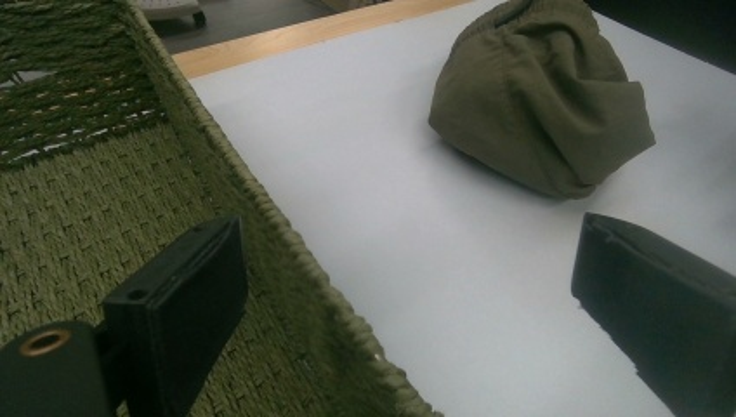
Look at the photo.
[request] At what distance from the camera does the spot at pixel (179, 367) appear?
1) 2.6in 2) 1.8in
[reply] 1
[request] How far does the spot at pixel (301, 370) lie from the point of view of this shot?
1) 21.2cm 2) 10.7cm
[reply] 1
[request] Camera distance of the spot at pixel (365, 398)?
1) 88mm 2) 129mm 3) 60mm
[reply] 2
